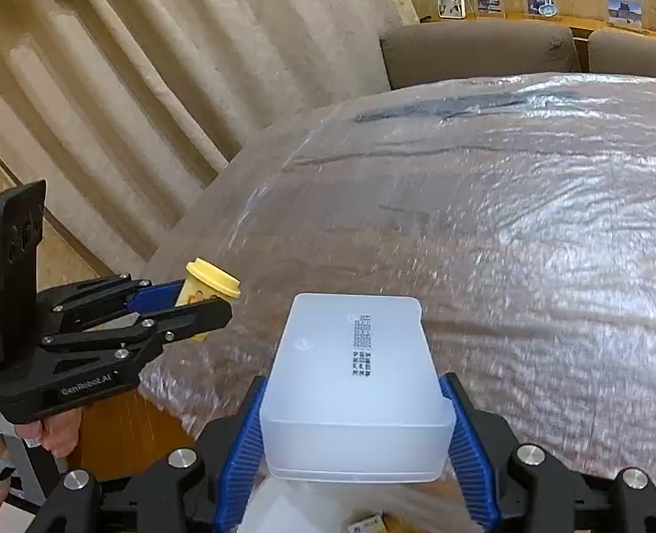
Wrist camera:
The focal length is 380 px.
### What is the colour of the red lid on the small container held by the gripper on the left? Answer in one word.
Yellow

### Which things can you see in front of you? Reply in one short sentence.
I can see a translucent white box, a small yellow-lidded container, black grippers with blue pads, a surface under clear plastic, a beige curtain and brown cushions.

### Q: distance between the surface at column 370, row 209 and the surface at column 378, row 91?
148.4 cm

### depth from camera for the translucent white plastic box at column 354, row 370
11.7 cm

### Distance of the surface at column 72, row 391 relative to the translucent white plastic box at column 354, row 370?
13.3 cm

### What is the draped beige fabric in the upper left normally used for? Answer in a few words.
Covering a window

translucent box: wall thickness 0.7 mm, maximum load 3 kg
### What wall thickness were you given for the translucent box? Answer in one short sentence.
The translucent box's wall thickness is 0.7 mm.

